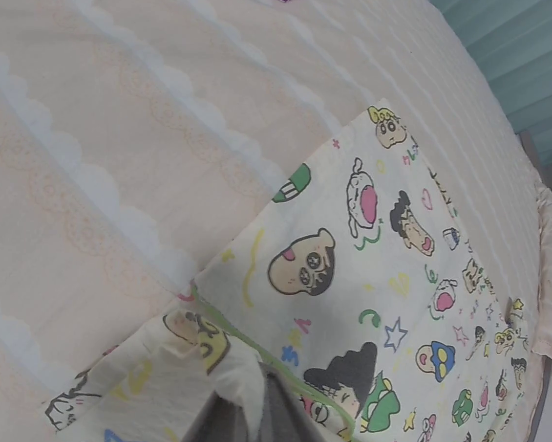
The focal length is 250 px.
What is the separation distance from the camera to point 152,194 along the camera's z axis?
11.7 cm

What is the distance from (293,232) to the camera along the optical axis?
148mm

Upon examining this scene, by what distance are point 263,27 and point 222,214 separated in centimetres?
17.7

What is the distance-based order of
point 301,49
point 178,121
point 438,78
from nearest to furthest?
1. point 178,121
2. point 301,49
3. point 438,78

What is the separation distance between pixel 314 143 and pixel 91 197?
0.471 feet

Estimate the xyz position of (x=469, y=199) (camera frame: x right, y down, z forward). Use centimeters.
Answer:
(26.9, -3.3, 30.7)

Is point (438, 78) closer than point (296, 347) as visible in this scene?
No

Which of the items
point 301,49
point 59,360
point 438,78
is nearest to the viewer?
point 59,360

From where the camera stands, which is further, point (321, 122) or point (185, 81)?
point (321, 122)

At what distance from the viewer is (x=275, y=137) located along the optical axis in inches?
6.38

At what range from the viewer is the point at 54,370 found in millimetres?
74

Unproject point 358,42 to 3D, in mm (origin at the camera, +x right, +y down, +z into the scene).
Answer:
(102, -213, 264)

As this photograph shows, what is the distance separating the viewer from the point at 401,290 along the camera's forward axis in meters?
0.18

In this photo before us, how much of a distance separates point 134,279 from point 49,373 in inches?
2.36

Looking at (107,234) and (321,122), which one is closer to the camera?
(107,234)

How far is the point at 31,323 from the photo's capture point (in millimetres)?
75

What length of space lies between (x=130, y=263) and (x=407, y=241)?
0.20 metres

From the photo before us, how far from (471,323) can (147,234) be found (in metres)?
0.34

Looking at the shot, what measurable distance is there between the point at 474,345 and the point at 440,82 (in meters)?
0.42

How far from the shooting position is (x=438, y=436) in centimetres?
18.8

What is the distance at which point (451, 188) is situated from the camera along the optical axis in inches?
11.05

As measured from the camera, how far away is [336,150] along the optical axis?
18.1 centimetres

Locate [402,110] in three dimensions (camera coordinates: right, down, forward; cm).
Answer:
(14.4, -12.5, 26.2)
